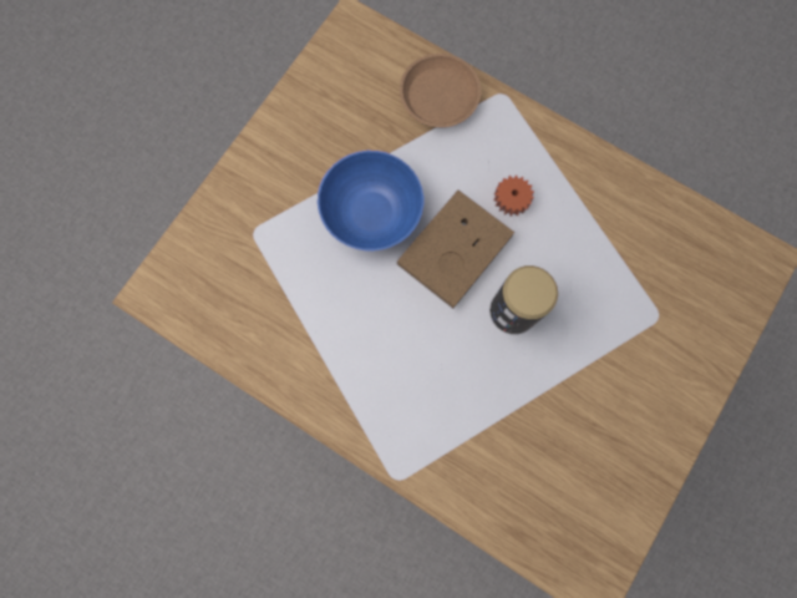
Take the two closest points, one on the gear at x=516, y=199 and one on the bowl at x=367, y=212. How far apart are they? 4.2 inches
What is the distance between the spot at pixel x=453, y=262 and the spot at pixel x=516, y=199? 4.9 inches
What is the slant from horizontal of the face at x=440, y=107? 0 degrees
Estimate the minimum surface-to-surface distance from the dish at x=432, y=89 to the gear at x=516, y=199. 4.1 inches
